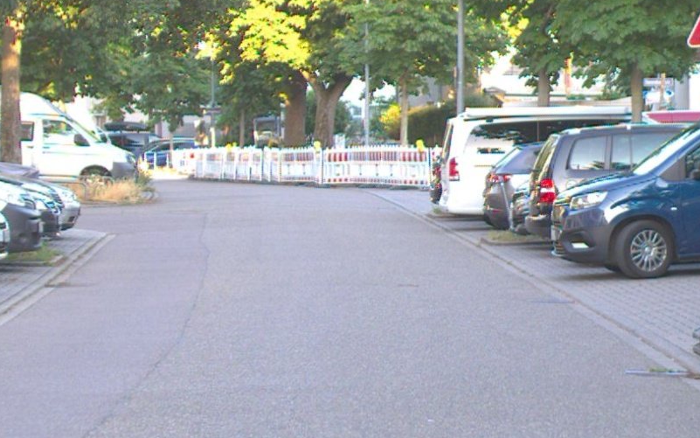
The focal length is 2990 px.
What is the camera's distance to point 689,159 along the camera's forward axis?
32347 millimetres

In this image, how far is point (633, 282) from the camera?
30.7m

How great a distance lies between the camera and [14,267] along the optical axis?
112ft

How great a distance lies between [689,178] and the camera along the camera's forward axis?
32357 mm

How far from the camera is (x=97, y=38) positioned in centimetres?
7927

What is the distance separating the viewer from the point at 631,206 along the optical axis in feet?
106

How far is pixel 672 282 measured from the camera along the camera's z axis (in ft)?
99.4

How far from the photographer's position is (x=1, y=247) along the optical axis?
32.3m
